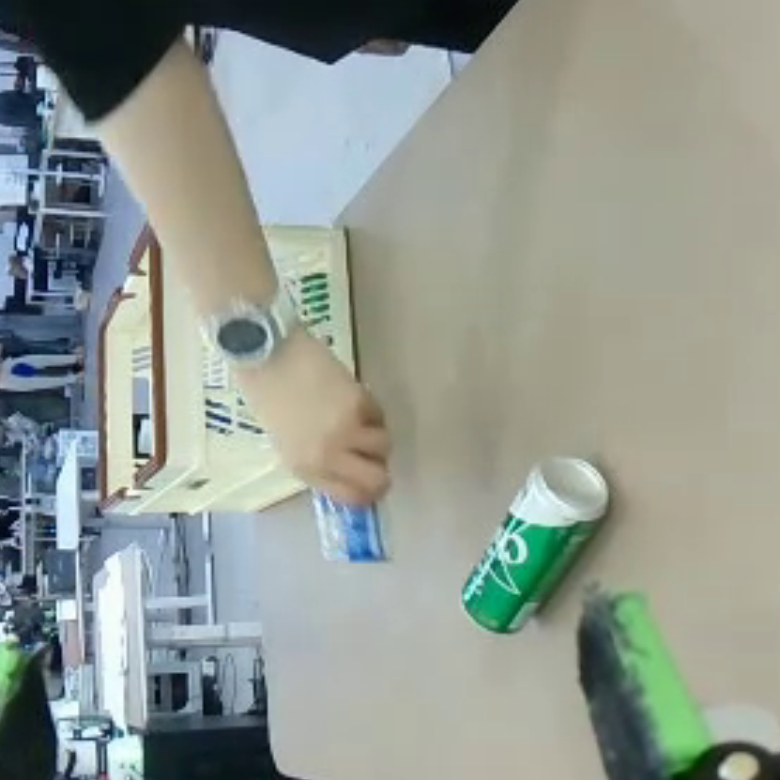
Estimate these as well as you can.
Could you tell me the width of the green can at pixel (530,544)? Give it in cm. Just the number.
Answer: 5.1
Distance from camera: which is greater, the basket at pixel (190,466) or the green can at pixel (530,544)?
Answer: basket
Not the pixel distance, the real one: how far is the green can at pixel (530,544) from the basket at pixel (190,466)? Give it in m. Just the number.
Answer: 0.405
